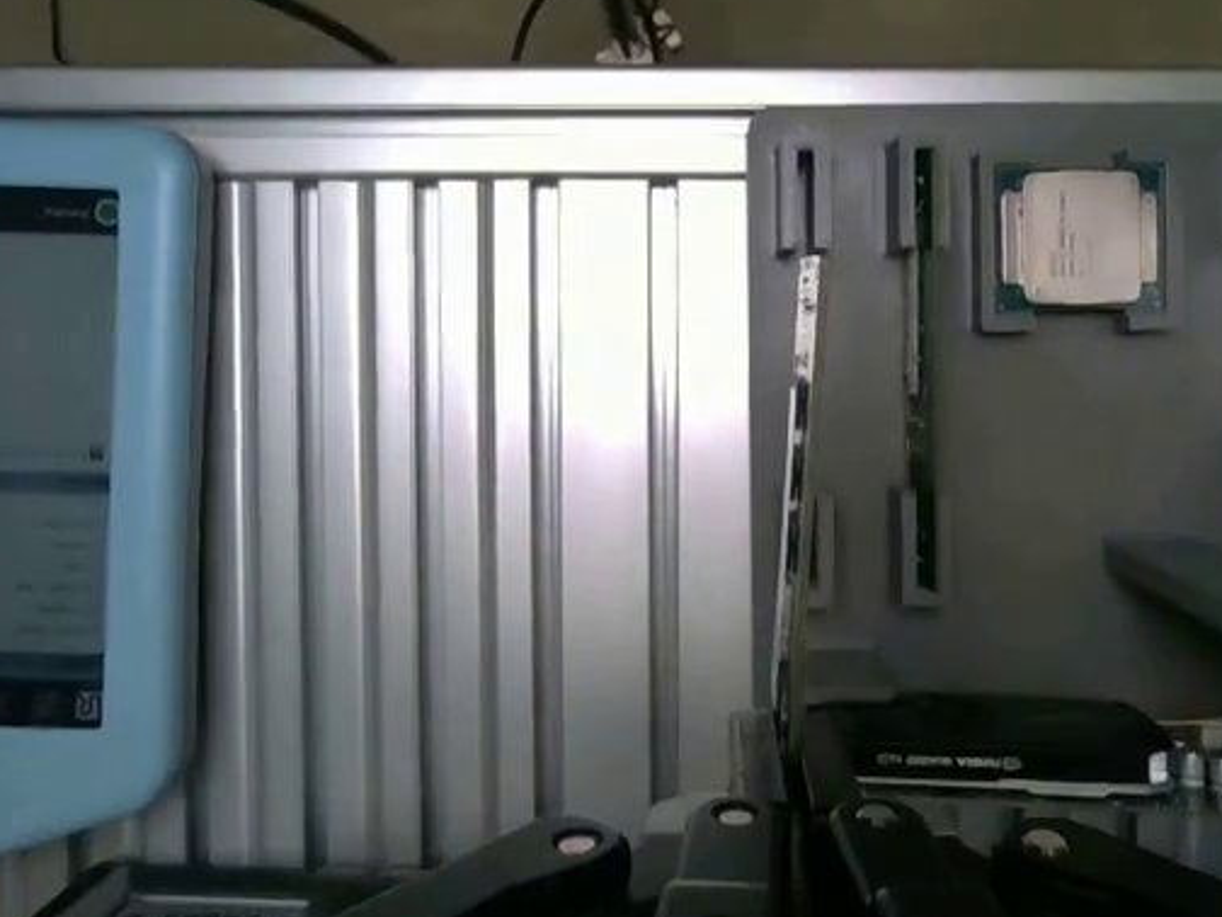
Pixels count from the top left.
**Question:** What gripper opening do I need for the processor chip?
**Answer:** roughly 49 mm

